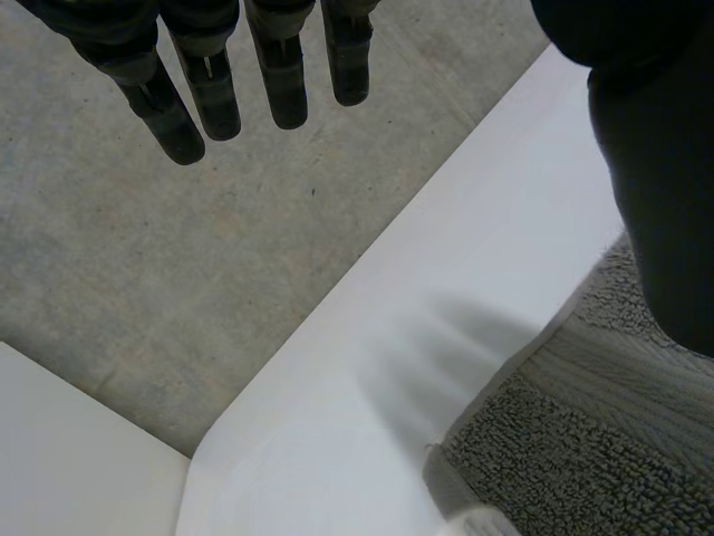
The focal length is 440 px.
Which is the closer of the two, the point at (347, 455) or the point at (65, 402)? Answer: the point at (347, 455)
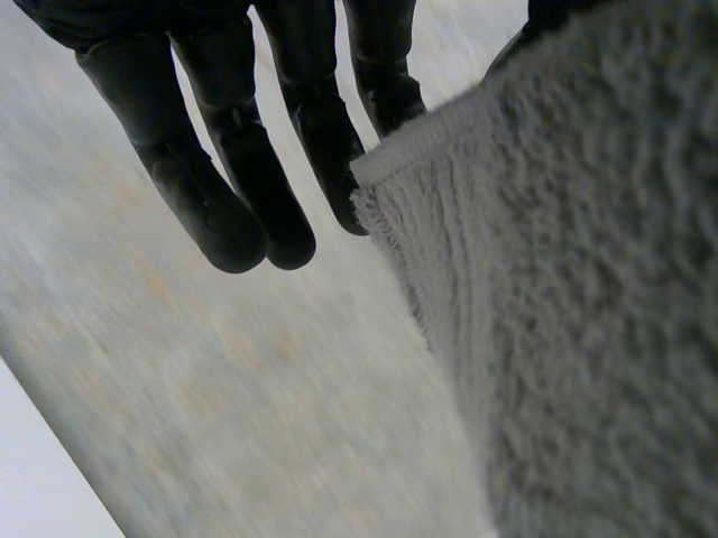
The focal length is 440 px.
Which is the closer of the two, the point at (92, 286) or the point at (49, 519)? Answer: the point at (49, 519)
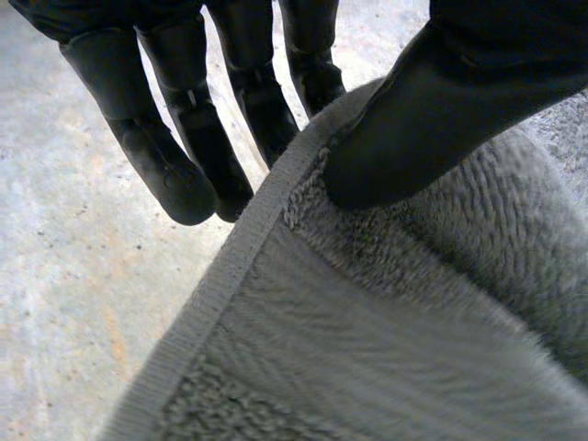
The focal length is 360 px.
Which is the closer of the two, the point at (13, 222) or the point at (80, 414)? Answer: the point at (80, 414)
